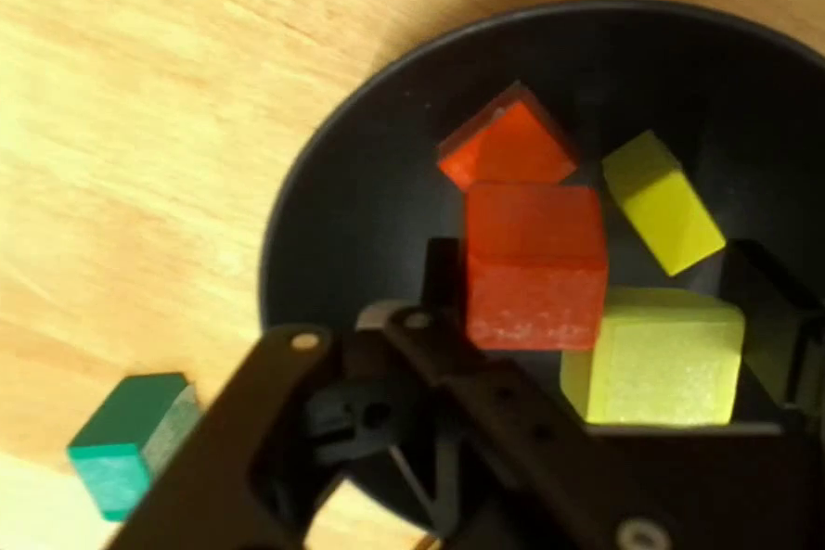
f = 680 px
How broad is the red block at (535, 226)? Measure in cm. Roughly 3.0 centimeters
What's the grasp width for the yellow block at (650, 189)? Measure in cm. Roughly 1.8 centimeters
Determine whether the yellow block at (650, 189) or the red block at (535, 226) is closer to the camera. The red block
